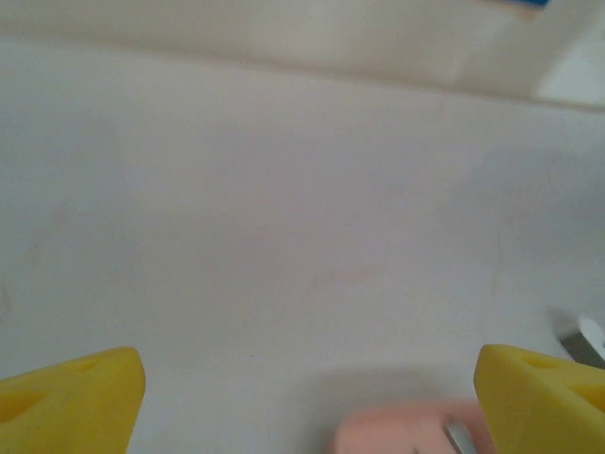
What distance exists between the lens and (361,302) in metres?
0.32

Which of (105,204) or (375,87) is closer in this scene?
(105,204)

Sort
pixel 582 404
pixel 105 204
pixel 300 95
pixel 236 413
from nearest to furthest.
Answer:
pixel 582 404 → pixel 236 413 → pixel 105 204 → pixel 300 95

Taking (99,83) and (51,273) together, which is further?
(99,83)

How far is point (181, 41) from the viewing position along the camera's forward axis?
43.0cm

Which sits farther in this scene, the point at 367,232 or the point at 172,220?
the point at 367,232

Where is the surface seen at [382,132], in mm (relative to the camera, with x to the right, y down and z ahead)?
(97, -114, 453)

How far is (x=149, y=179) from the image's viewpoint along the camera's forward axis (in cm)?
32.9

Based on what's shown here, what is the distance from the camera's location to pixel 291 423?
0.818ft

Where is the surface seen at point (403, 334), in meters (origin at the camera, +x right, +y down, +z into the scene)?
(0.084, 0.090, 0.310)

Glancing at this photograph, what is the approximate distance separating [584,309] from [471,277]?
0.432ft

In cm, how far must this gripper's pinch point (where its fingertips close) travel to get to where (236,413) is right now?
18.1

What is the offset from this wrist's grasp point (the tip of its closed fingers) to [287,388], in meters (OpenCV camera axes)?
(-0.012, 0.080, 0.169)

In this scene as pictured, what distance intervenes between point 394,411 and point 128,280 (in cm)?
22.0

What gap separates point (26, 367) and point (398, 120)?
0.45m

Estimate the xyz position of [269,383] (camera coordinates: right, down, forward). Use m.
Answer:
(-0.023, 0.110, 0.261)

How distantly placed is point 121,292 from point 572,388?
27.1cm

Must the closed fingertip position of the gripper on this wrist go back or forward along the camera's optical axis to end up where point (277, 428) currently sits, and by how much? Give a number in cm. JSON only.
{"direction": "forward", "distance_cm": 15.2}

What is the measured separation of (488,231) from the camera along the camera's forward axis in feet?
1.34

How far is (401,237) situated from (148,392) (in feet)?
0.83

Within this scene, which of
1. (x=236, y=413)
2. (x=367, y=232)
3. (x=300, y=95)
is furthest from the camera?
(x=300, y=95)

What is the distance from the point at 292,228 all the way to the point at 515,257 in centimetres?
24.7

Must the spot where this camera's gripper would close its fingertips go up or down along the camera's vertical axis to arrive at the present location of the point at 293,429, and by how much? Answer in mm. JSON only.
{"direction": "down", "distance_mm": 101}

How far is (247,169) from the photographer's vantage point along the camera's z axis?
0.36 m

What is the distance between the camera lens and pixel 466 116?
20.73 inches

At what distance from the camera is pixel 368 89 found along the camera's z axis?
0.50 meters

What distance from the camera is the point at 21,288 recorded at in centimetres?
25.3
